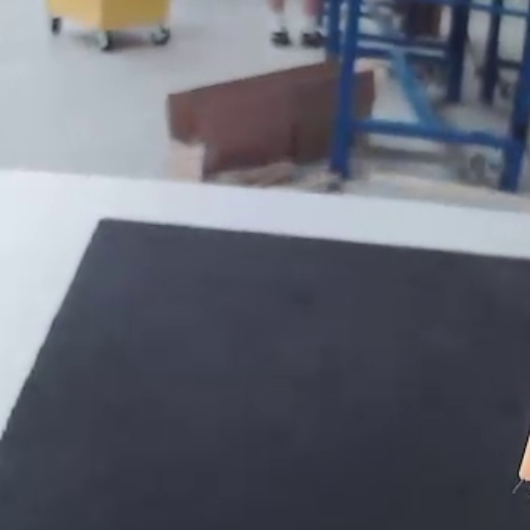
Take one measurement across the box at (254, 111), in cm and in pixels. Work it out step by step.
Physical size ≈ 32.1 cm
Endpoints: (249, 77), (263, 165)
Size in the image = sqrt((263 - 249)^2 + (165 - 77)^2) = 89 px
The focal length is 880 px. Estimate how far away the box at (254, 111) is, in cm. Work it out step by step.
Depth = focal length * physical size / size in the image = 880 * 32.1 / 89 = 317.4 cm
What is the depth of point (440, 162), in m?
3.254
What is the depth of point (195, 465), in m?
0.620
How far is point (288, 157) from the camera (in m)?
3.128
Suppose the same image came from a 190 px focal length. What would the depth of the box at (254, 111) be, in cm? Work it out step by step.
Depth = focal length * physical size / size in the image = 190 * 32.1 / 89 = 68.5 cm
